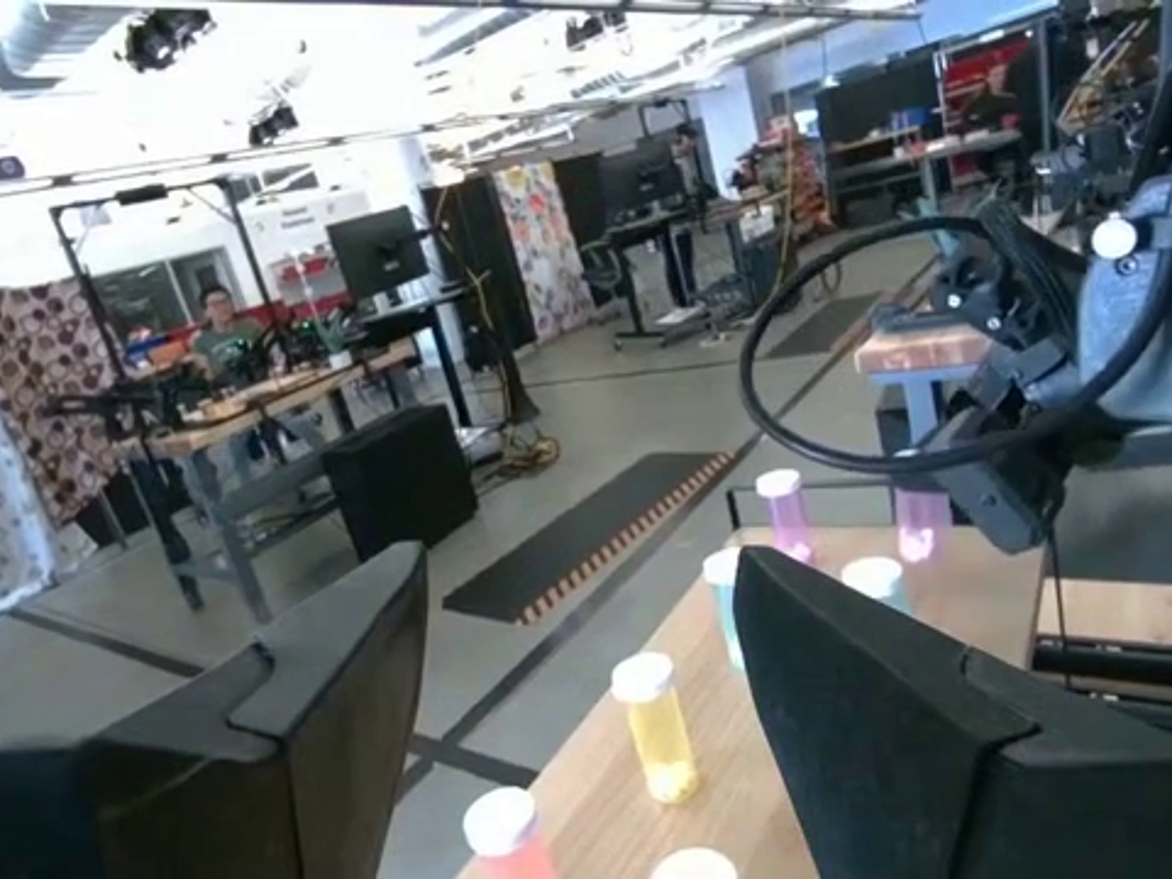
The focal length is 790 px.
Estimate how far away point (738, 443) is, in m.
3.608
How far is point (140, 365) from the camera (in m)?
3.738
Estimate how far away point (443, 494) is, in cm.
368.6
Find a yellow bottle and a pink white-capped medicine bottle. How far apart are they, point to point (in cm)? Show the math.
Yellow bottle: at (643, 675), depth ≈ 34.2 cm
Pink white-capped medicine bottle: at (501, 826), depth ≈ 28.0 cm
Difference in the image plane ≈ 7.0 cm
Depth difference = 34.2 - 28.0 = 6.2 cm
Total distance = sqrt(difference in the image plane^2 + depth difference^2) = sqrt(7.0^2 + 6.2^2) = 9.4 cm
